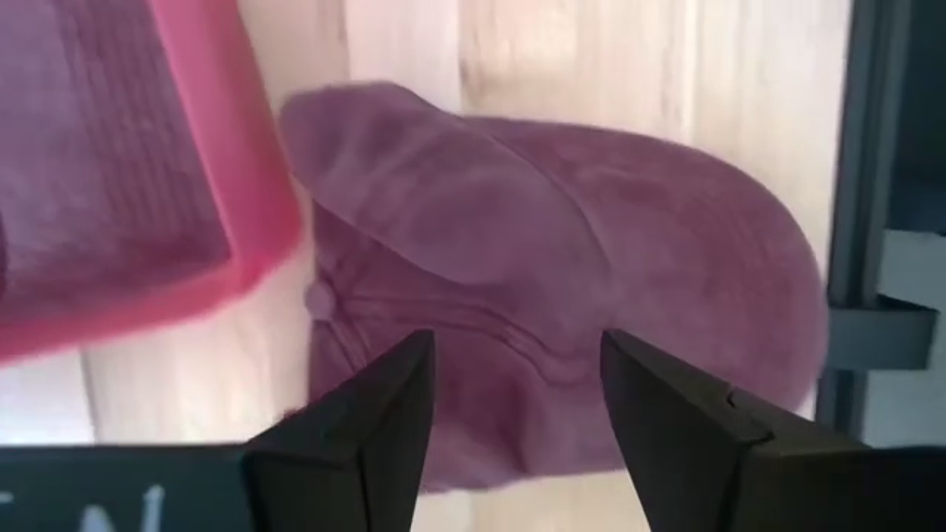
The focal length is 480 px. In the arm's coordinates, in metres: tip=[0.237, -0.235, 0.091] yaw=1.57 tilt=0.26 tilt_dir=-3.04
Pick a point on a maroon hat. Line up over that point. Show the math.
Maroon hat: pixel (562, 281)
Spot straight below the gripper: (511, 308)
Error right in the image ≈ 0.018 m
Error up in the image ≈ 0.010 m
Image right, in the arm's axes = (cos(yaw), sin(yaw)) = (cos(1.57), sin(1.57)) = (0.001, 1.000)
Image up, in the arm's axes = (-sin(yaw), cos(yaw)) = (-1.000, 0.001)
Move = error right × image right + error up × image up = 0.018 × (0.001, 1.000) + 0.010 × (-1.000, 0.001) = (-0.010, 0.018) m
Target = tip + move = (0.237, -0.235) + (-0.010, 0.018) = (0.227, -0.217) m
Length of the move = √((-0.010)² + 0.018²) = 0.021 m
Lined up to begin with (within 0.02 m)? 0.021 ≥ 0.02, so no
